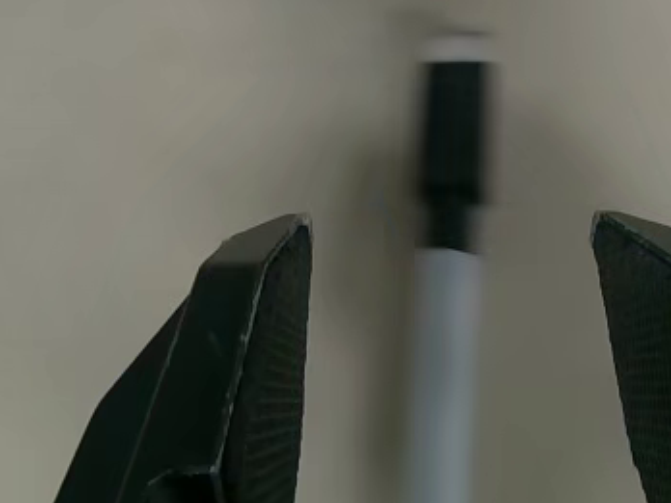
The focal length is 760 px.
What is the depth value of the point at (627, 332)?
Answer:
9.5 cm
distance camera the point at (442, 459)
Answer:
11.2 cm
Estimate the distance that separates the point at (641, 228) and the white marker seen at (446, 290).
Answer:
3.5 cm
